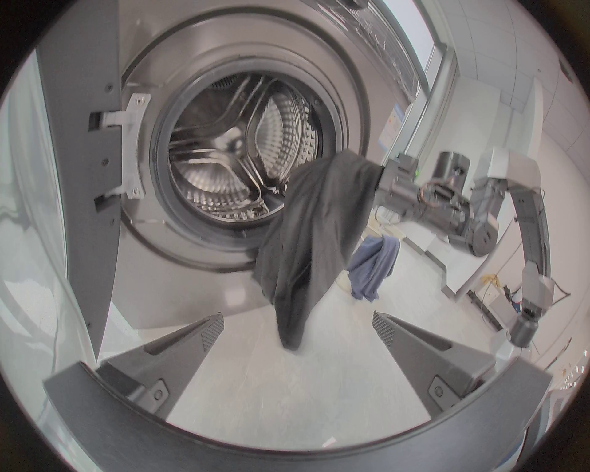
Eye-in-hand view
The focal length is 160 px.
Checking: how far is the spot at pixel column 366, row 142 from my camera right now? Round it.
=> Depth: 0.30 m.
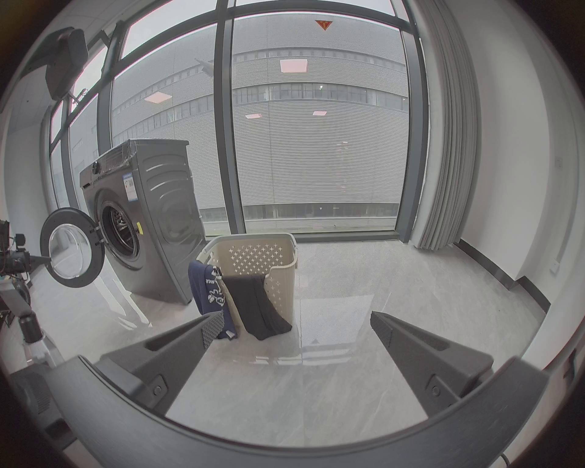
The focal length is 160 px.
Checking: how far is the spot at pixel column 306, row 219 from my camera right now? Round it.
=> Depth: 1.34 m.
